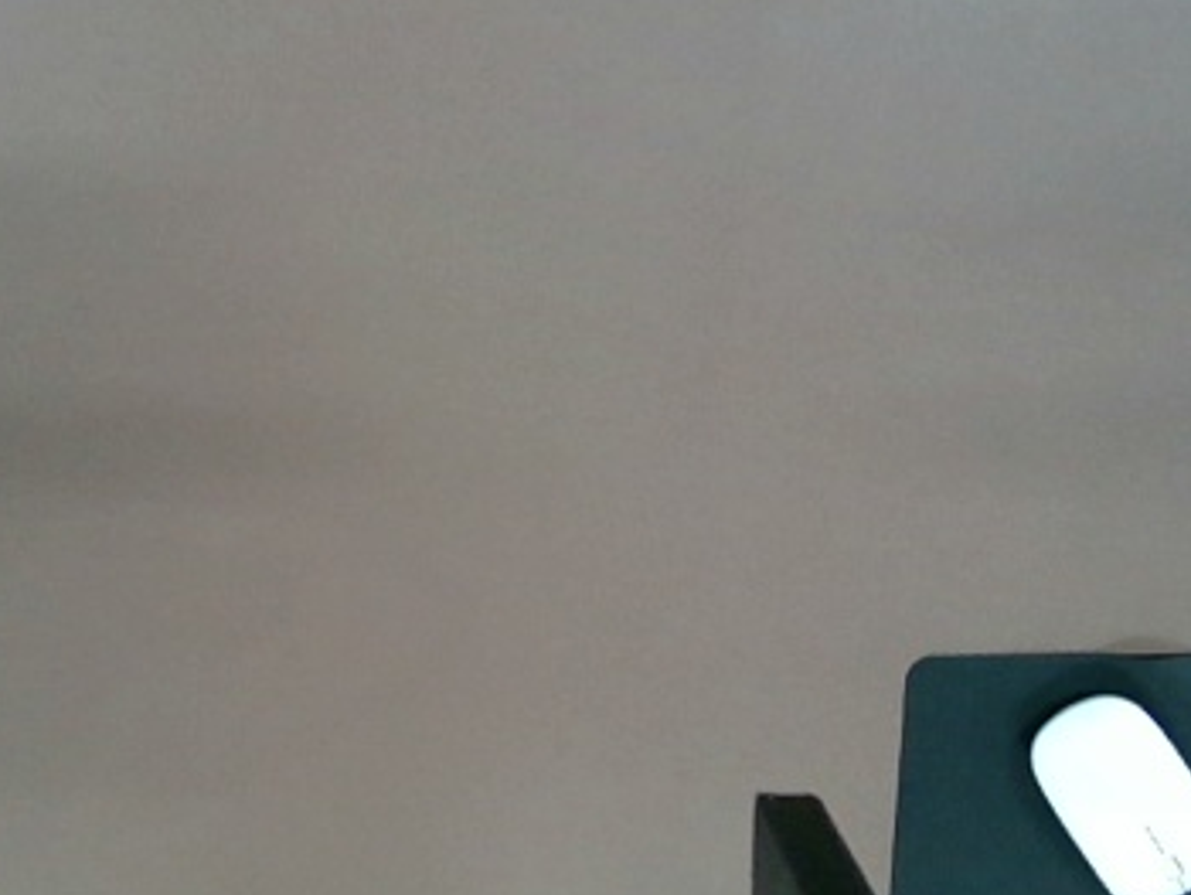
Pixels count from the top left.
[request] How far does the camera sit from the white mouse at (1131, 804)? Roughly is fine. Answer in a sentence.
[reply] From the lens, the white mouse at (1131, 804) is about 0.56 metres away.
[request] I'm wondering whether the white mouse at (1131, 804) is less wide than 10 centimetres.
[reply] Yes.
